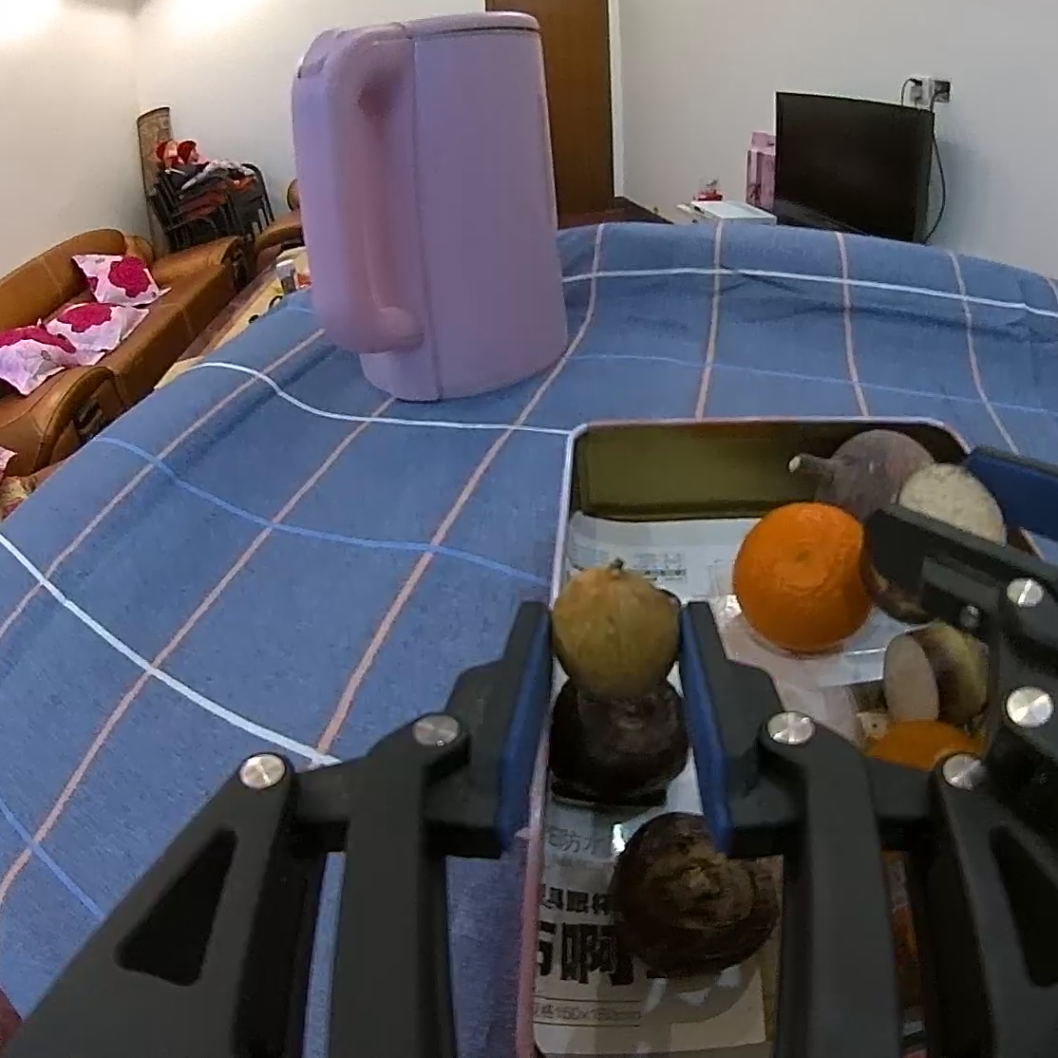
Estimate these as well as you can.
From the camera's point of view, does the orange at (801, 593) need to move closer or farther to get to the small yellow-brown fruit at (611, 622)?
closer

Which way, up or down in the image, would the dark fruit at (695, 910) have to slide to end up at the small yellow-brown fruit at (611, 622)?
up

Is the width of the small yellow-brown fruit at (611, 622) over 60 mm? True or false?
false

